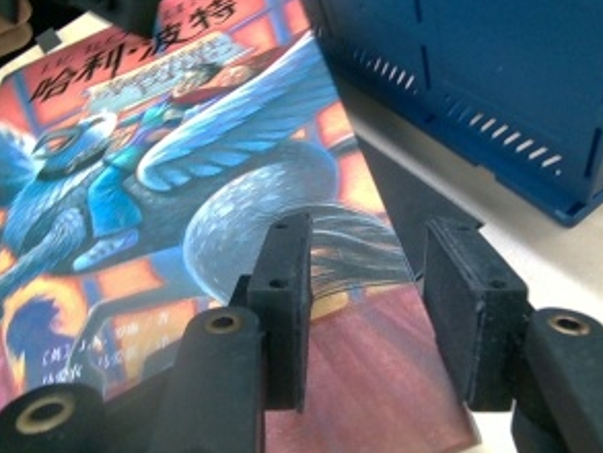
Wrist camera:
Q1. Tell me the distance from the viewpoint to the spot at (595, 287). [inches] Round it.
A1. 6

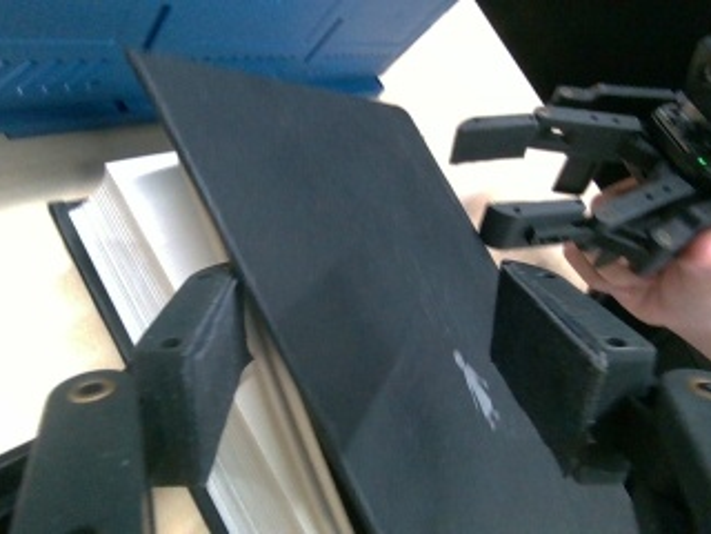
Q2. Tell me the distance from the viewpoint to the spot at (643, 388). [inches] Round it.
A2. 3

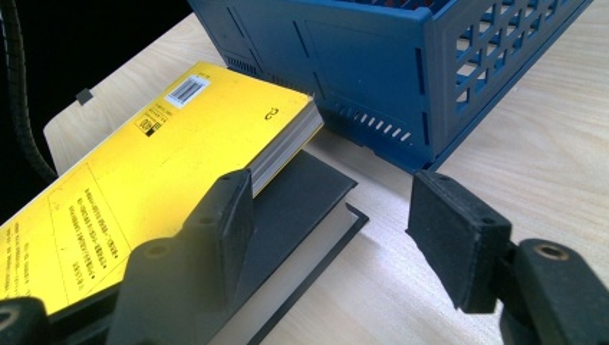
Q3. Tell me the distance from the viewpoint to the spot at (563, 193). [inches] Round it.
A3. 6

